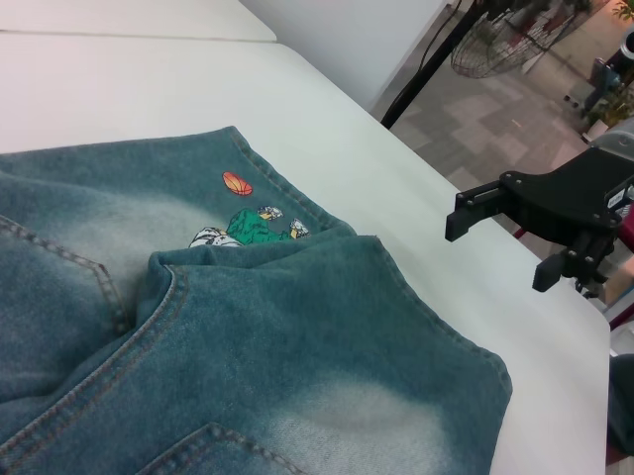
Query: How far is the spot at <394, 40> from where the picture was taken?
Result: Roughly 34 inches
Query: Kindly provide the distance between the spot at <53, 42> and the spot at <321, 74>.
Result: Roughly 17 inches
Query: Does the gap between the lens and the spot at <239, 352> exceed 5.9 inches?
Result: Yes
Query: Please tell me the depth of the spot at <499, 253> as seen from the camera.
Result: Roughly 29 inches
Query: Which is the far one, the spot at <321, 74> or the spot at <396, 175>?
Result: The spot at <321, 74>
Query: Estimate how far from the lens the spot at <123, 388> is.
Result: Roughly 10 inches
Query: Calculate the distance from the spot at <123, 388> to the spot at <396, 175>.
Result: Roughly 21 inches
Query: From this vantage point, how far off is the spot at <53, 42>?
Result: Roughly 20 inches
